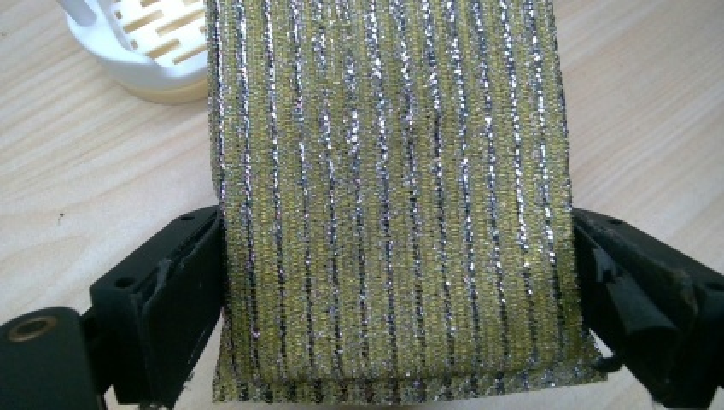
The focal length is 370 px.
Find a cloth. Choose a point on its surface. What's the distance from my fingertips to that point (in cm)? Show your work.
Where the fingertips would meet: pixel (393, 229), depth ≈ 11.4 cm
Cloth: pixel (388, 120), depth ≈ 8.2 cm
Forward = object depth − fingertip depth = 8.2 − 11.4 = -3.2 cm
Right of the fingertips ≈ -0.4 cm
Down from the fingertips ≈ -2.6 cm
Total distance = √(forward² + right² + down²) = √((-3.2)² + (-0.4)² + (-2.6)²) = 4.1 cm
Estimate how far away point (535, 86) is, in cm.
8.3
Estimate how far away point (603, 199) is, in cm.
15.1
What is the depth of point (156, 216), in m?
0.145
